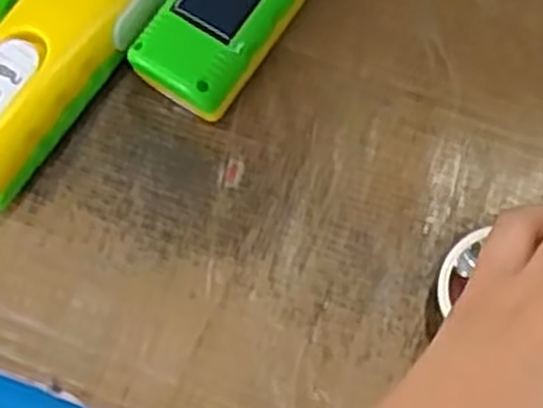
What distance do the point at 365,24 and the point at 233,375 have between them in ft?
0.503

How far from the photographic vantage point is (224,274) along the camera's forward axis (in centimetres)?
33.8

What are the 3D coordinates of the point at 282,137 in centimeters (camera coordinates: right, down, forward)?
(0.5, -2.7, 35.1)

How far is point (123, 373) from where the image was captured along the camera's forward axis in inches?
13.13

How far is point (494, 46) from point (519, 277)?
0.121 meters

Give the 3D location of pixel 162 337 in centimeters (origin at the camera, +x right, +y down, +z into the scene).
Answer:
(-4.0, 4.9, 33.5)

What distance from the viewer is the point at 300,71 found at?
35.9 cm

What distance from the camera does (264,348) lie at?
328 millimetres

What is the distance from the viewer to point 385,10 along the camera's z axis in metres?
0.363

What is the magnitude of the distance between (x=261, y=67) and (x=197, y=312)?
10.3 centimetres

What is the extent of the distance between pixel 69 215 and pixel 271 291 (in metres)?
0.087

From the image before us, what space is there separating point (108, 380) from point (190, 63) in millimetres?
121

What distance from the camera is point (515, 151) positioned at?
13.37 inches

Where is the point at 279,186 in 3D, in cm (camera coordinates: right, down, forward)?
(0.4, -0.7, 34.6)

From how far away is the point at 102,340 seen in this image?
33.8cm

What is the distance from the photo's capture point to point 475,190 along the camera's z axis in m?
0.335

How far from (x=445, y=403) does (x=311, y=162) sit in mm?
125

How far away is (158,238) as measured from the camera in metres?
0.346
